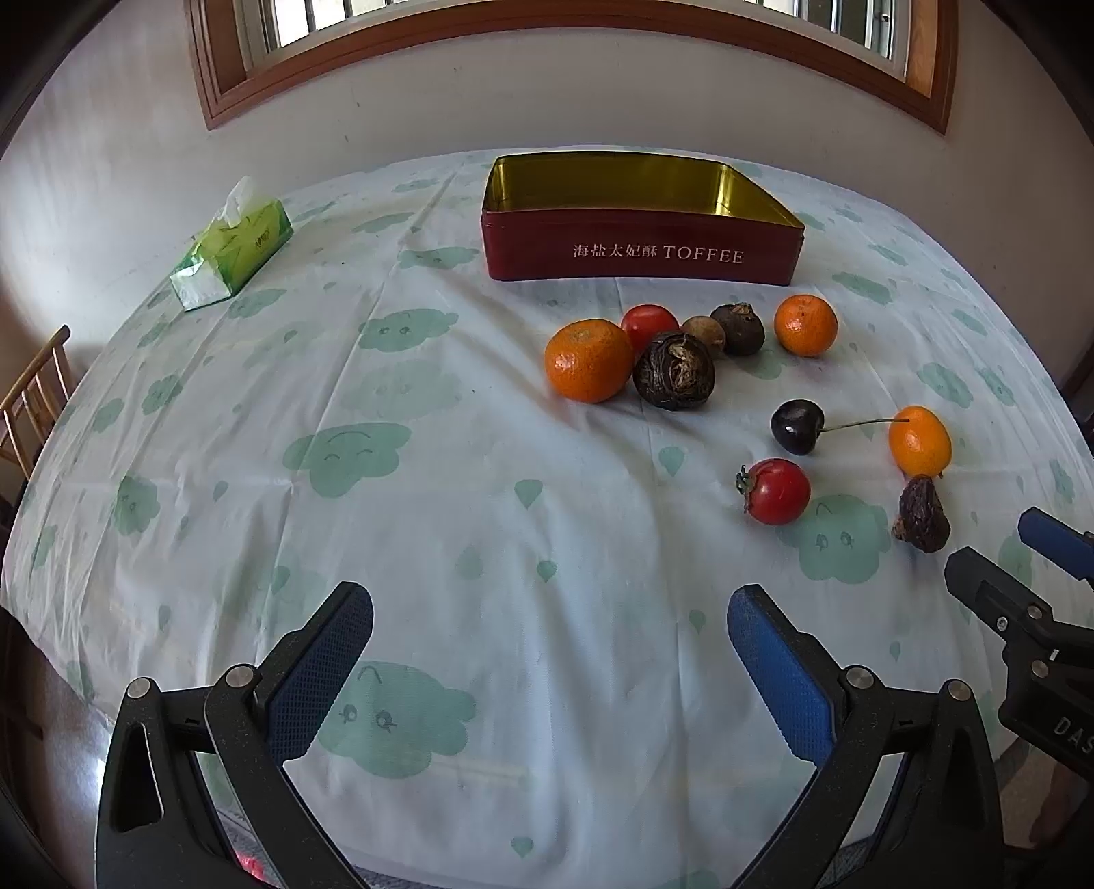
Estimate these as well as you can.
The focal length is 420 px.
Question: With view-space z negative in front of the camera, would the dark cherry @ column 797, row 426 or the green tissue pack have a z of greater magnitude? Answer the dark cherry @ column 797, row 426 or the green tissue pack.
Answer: the green tissue pack

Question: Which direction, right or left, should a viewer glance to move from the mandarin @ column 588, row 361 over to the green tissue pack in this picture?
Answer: left

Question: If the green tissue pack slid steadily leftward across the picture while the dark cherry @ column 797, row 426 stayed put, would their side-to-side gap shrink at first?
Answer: no

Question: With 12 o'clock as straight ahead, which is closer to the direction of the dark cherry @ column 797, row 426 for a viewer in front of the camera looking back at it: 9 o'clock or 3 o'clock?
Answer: 9 o'clock

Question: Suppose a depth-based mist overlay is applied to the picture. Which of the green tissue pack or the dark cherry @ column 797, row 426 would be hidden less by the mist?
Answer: the dark cherry

